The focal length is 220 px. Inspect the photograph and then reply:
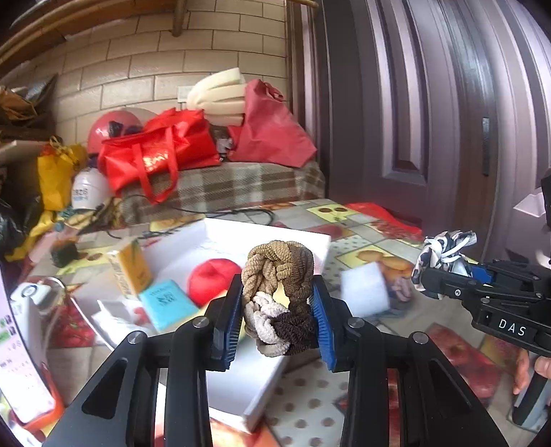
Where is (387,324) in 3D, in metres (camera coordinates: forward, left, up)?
(0.206, -0.126, -0.112)

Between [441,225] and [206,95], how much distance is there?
0.90 m

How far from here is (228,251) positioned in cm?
37.4

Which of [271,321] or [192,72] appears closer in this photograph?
[271,321]

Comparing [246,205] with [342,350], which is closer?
[342,350]

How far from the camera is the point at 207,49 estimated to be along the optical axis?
79.0cm

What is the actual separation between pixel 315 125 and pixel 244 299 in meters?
0.89

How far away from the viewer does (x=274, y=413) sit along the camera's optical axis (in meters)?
0.12

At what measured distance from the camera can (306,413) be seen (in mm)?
120

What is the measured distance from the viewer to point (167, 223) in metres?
0.52

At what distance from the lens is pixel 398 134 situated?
0.68 m

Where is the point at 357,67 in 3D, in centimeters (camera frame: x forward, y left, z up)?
(73.5, -35.0, 67.9)

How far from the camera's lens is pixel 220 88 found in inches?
25.89

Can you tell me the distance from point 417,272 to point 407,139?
27.46 inches

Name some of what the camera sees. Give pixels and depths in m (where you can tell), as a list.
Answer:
- braided scrunchie (277, 295): 0.099 m
- white tray (264, 238)
- red plush ball (212, 279): 0.217 m
- spotted cloth scrunchie (442, 254): 0.138 m

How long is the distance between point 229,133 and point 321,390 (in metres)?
0.86

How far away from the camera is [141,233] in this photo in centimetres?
46.7

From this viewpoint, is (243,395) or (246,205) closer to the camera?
(243,395)
